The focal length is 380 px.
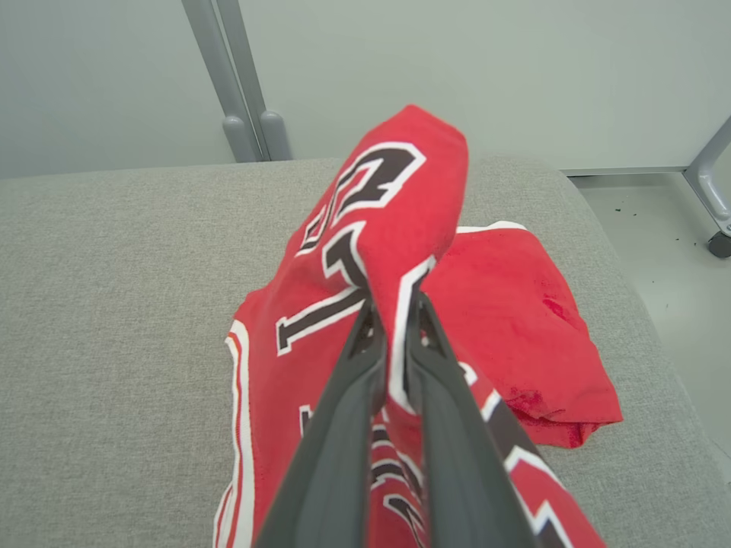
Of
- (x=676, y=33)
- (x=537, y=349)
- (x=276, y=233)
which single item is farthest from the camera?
(x=676, y=33)

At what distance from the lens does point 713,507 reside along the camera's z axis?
23.2cm

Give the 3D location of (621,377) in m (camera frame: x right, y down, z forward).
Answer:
(0.199, 0.081, 0.279)

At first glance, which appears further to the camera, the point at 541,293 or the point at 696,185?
the point at 696,185

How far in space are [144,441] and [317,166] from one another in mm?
296

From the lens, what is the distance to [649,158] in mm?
752

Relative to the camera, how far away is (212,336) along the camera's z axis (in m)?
0.286

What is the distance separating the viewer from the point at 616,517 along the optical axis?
228mm

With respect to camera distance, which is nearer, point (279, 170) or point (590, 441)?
point (590, 441)

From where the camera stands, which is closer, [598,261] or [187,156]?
[598,261]

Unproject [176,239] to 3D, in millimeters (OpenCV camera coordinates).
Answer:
(-170, -31, 340)

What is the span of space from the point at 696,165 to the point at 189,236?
1.047 m

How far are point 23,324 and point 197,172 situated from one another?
0.203 meters

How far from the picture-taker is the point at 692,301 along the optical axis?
28.35 inches

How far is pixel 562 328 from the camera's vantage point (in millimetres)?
263

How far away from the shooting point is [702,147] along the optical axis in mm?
744

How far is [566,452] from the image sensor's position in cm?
24.7

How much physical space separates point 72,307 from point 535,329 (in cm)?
35.7

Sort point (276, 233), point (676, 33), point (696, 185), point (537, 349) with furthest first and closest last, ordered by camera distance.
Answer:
point (696, 185), point (676, 33), point (276, 233), point (537, 349)

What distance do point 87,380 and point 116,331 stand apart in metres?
0.039

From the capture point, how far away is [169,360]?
0.275m

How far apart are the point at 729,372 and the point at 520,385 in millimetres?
710

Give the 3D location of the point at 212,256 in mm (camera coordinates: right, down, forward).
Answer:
(-132, -15, 327)
